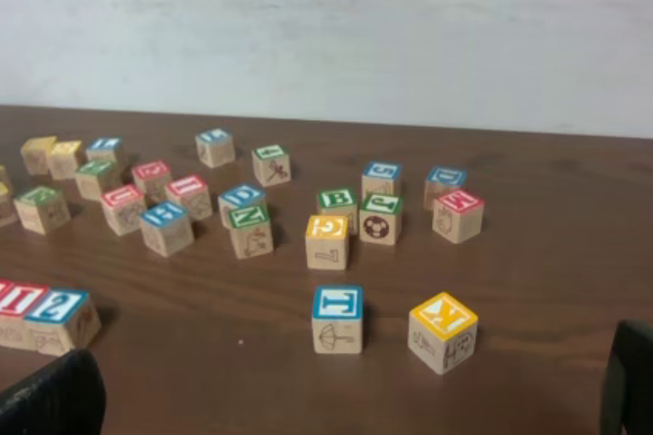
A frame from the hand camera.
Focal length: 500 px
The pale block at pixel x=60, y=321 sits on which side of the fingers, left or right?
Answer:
My answer: left.
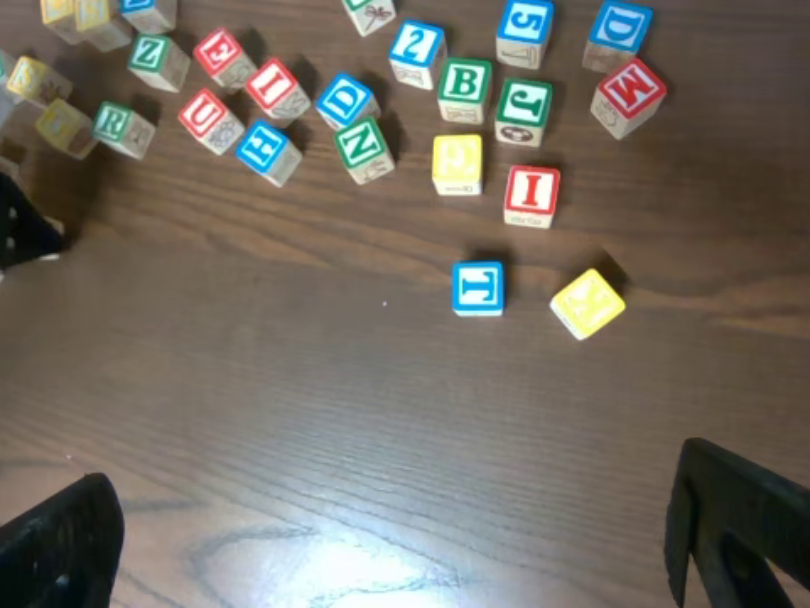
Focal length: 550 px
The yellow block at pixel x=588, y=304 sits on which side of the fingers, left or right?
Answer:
My answer: right.
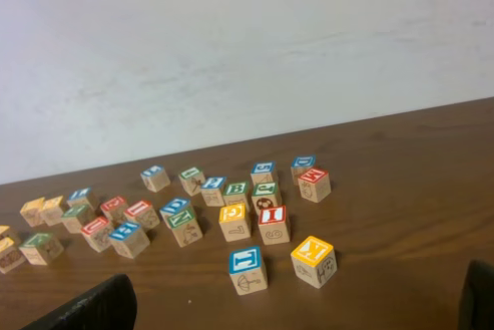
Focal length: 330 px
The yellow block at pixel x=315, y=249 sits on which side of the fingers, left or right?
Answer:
My answer: right.
